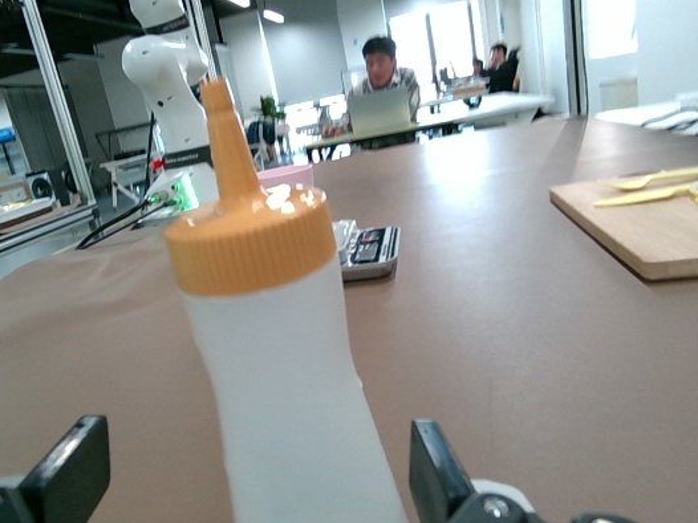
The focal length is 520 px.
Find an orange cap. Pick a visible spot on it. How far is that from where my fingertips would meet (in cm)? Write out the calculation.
Where the fingertips would meet: at (264, 429), depth ≈ 16.4 cm
Orange cap: at (251, 240), depth ≈ 13.5 cm
Forward = object depth − fingertip depth = 13.5 − 16.4 = -2.9 cm
Right of the fingertips ≈ -0.1 cm
Down from the fingertips ≈ -6.0 cm
Straight-line distance = √(forward² + right² + down²) = √((-2.9)² + (-0.1)² + (-6.0)²) = 6.7 cm
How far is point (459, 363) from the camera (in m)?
0.349
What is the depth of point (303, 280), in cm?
13.9
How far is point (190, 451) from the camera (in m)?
0.310
